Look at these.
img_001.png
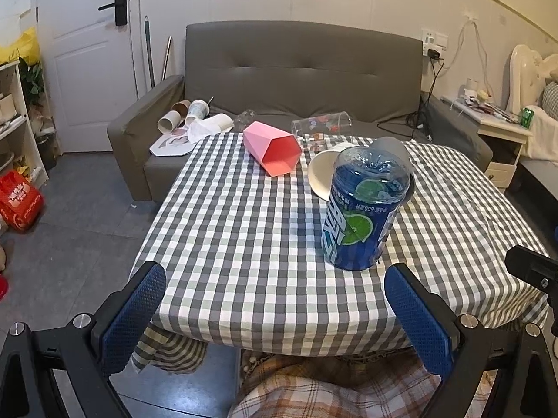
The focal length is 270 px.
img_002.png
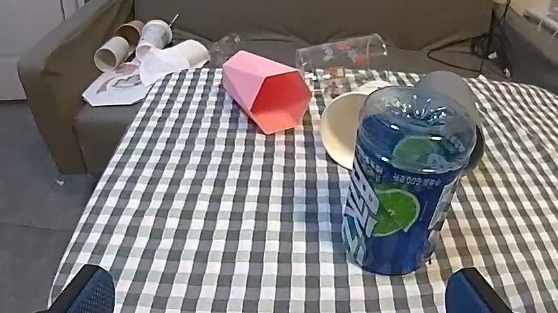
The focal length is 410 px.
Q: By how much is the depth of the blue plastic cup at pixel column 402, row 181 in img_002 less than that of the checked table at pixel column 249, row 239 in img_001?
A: 78 millimetres
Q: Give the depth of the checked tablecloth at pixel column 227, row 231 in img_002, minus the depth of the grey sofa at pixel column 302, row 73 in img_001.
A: -842 millimetres
